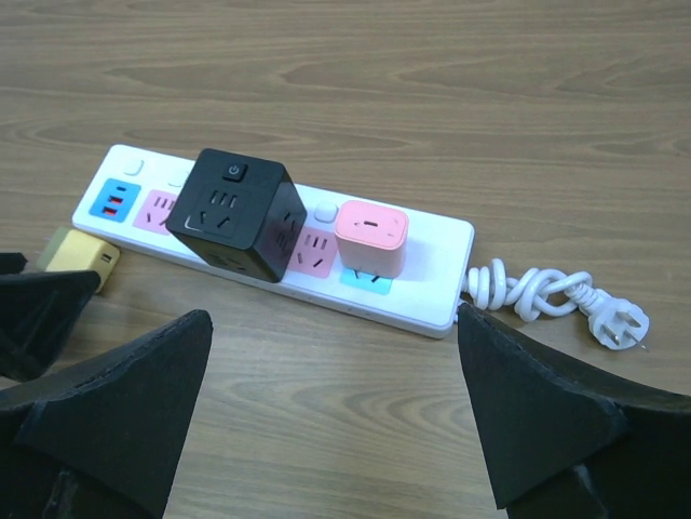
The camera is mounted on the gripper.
<question>So in this frame, is the white power strip off to the right or the left of the gripper?
A) right B) left</question>
<answer>A</answer>
<question>if the gripper stays where it is, does the yellow plug at column 72, row 249 have to go left to line up with it?
A) No B) Yes</question>
<answer>A</answer>
<question>Should the robot move its gripper left or right to get away from the black cube adapter?
A) right B) left</question>
<answer>A</answer>
<question>Can you say whether the pink plug at column 370, row 229 must move left to come in line with the gripper, which is not moving?
A) No B) Yes</question>
<answer>B</answer>
<question>With the white power strip as the reference, is the black cube adapter down or up on screen?
A) up B) down</question>
<answer>A</answer>
<question>Does the gripper overshoot the white power strip with its fingertips when it advances 6 inches in its pointing direction?
A) Yes B) No</question>
<answer>A</answer>
